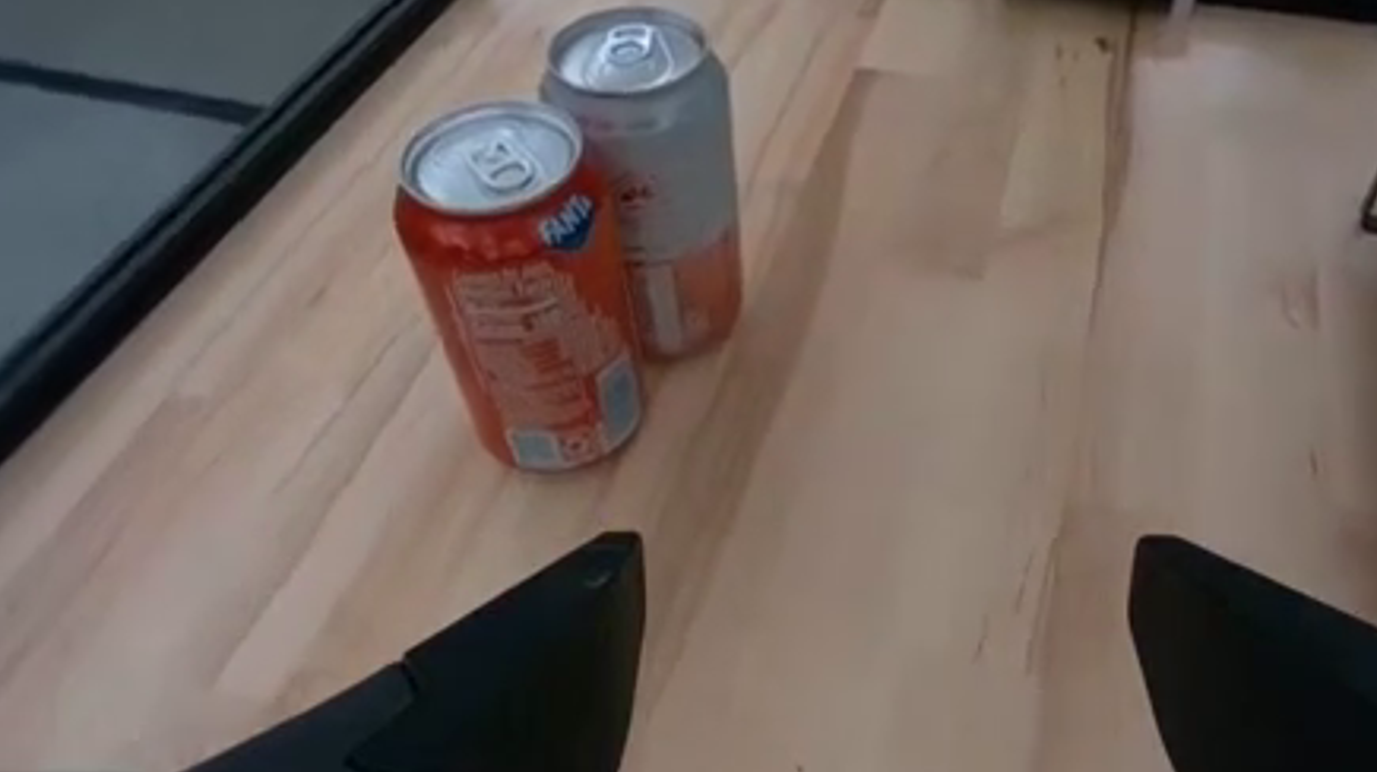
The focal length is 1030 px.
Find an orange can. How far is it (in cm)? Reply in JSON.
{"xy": [504, 210], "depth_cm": 29.0}
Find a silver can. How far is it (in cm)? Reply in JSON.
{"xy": [631, 77], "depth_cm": 33.3}
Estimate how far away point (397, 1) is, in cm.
58.2
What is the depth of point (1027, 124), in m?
0.519
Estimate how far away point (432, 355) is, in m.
0.418
